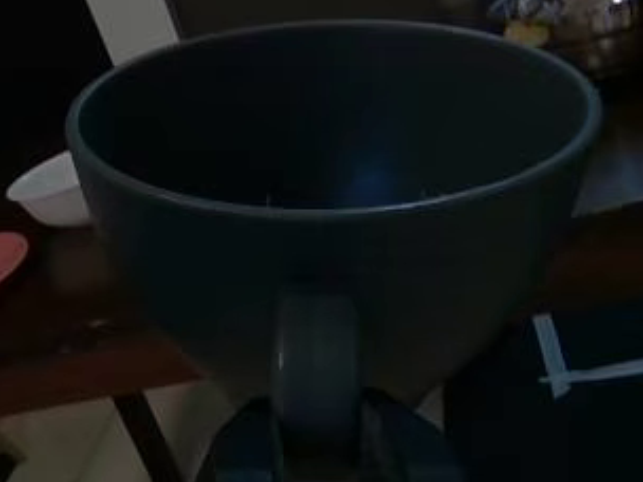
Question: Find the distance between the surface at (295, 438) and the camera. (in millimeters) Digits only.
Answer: 102

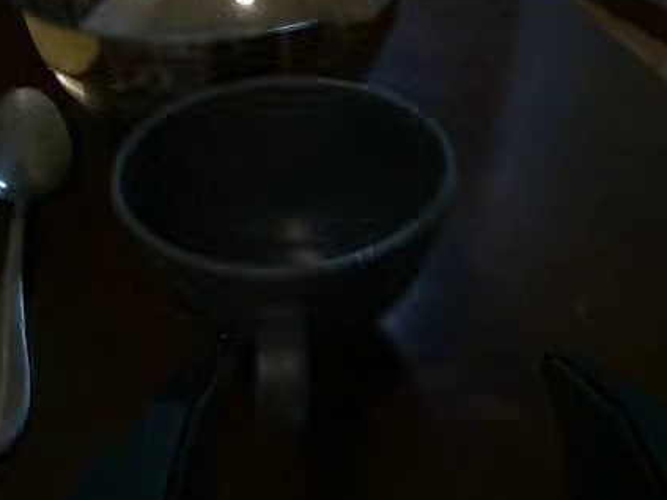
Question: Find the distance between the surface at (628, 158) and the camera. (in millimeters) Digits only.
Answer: 313

